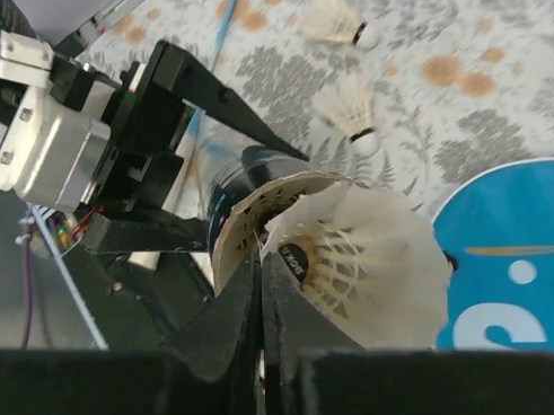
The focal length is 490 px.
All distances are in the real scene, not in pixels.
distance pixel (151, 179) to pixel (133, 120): 6.5 cm.
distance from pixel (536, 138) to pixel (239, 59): 34.3 cm.
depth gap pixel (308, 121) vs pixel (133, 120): 30.3 cm.
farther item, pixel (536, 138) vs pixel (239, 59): Pixel (239, 59).
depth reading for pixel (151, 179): 30.5 cm.
